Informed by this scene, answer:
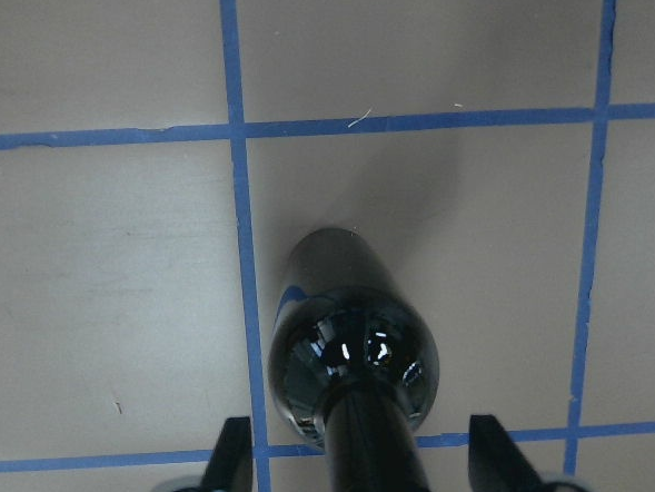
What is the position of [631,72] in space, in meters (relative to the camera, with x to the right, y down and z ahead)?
(0.199, -0.113, 0.340)

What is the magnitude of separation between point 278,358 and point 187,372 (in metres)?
0.189

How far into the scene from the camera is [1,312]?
359mm

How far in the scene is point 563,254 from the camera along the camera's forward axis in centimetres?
36.6

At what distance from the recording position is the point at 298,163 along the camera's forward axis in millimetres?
344

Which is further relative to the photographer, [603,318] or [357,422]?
[603,318]

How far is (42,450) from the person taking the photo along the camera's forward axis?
38.4cm

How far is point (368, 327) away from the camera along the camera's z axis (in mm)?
199

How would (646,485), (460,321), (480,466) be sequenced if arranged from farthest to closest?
(646,485), (460,321), (480,466)

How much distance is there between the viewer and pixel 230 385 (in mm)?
379

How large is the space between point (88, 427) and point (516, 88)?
1.275 ft

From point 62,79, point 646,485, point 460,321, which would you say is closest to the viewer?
point 62,79

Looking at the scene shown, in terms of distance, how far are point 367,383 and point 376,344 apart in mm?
19

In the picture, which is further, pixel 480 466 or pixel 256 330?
pixel 256 330

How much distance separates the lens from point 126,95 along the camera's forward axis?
0.329 m

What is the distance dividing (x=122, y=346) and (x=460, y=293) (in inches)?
9.70

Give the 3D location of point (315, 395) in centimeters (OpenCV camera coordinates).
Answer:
(-0.5, 5.6, 19.3)

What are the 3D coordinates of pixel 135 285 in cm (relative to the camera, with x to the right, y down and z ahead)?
(-13.5, 2.8, 35.8)

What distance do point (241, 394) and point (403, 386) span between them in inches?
8.62

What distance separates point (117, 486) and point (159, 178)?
0.797 ft

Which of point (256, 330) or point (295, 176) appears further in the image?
point (256, 330)

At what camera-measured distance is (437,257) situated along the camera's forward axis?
363 mm

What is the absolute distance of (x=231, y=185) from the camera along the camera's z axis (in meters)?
0.345
